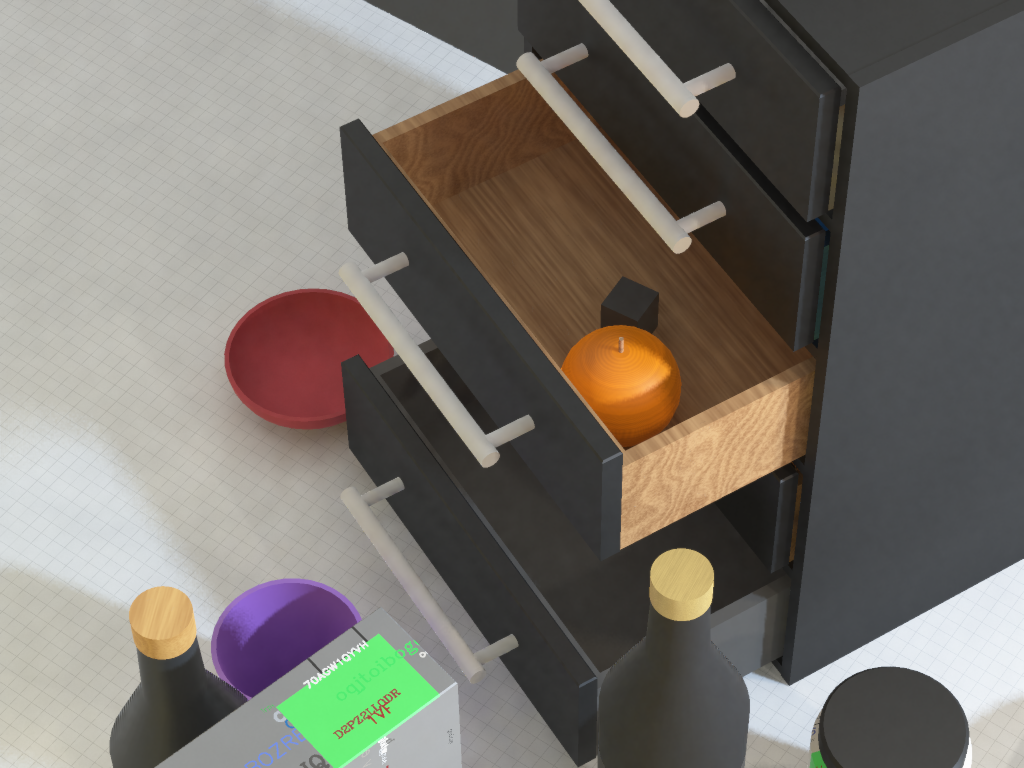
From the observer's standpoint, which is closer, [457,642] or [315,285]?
[457,642]

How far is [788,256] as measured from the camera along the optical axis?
55.46 inches

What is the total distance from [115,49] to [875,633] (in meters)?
0.687

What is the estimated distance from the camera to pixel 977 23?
4.324 ft

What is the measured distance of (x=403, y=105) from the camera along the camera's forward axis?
6.479 ft

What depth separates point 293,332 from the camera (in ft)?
6.044

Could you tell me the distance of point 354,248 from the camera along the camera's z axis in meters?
1.897

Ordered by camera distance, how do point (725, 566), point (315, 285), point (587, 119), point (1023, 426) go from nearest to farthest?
point (587, 119) < point (1023, 426) < point (725, 566) < point (315, 285)

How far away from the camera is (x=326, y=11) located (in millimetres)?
2031

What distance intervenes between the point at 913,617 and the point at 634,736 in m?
0.327

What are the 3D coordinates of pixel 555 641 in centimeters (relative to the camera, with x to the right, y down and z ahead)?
(2.4, 14.1, 159.6)

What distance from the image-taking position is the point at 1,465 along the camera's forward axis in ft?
5.884

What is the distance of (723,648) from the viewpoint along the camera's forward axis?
1644 millimetres

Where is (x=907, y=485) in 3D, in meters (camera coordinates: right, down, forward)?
(0.216, 0.055, 1.592)

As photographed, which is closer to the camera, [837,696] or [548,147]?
[837,696]

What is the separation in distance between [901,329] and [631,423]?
0.480ft

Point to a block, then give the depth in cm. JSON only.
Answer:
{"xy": [631, 306], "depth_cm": 155.9}

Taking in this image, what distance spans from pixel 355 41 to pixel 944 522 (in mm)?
596
